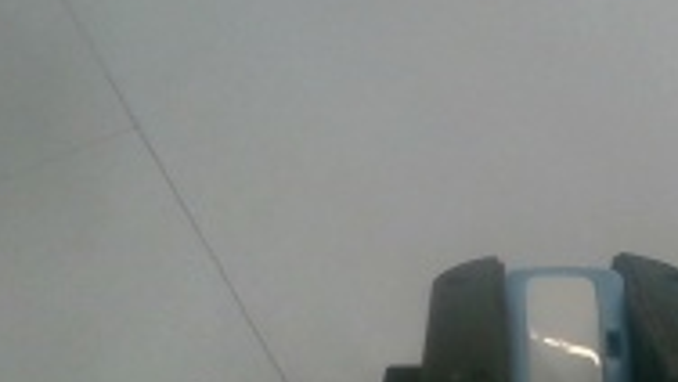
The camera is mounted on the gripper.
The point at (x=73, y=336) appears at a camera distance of 19.4 centimeters.
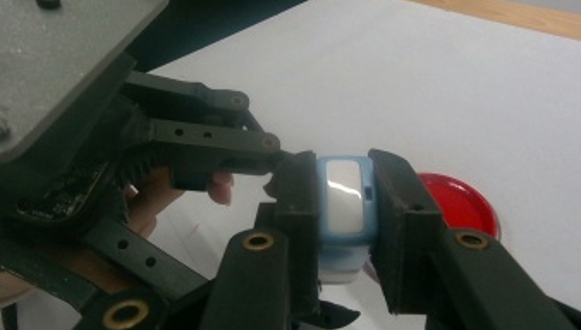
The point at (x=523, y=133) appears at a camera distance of 26.6 centimeters.
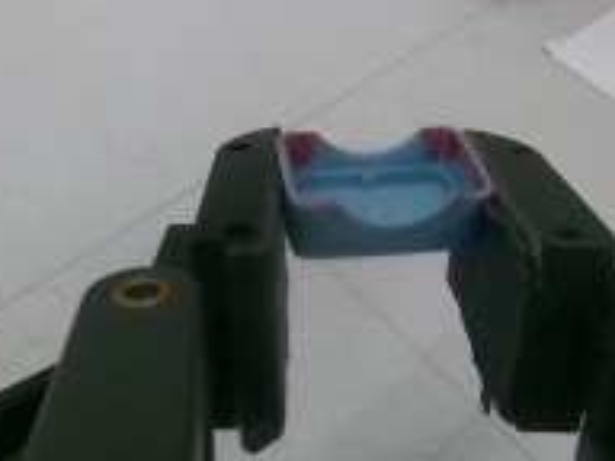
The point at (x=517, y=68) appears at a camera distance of 21.3 centimeters.
